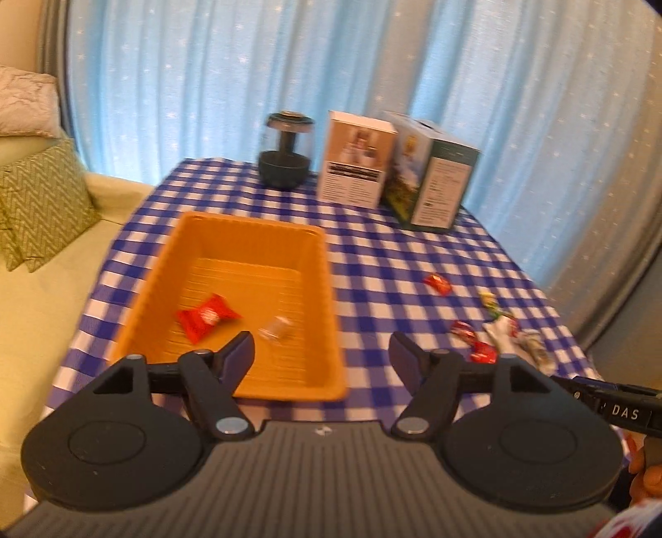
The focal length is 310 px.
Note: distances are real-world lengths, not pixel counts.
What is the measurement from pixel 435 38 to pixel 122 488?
1.002m

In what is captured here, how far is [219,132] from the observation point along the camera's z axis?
937 millimetres

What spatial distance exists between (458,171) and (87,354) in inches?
26.92

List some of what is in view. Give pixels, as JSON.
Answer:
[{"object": "pale green sofa", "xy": [49, 289]}]

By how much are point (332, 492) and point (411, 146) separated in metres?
0.636

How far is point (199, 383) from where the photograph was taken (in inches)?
3.01

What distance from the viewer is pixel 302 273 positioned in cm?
45.8

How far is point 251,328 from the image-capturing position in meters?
0.365

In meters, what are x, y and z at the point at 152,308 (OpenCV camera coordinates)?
(-0.183, 0.050, 0.295)

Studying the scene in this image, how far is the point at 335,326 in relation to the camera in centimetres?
31.4

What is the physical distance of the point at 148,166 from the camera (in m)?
1.046

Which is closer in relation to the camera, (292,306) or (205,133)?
(292,306)

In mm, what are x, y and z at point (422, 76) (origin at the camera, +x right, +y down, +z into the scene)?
(295, -551, 764)

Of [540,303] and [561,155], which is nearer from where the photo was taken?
[540,303]

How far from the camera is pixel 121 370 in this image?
7.7cm

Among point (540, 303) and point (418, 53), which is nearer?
point (540, 303)

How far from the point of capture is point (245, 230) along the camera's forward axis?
1.427 ft

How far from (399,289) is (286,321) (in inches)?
7.81
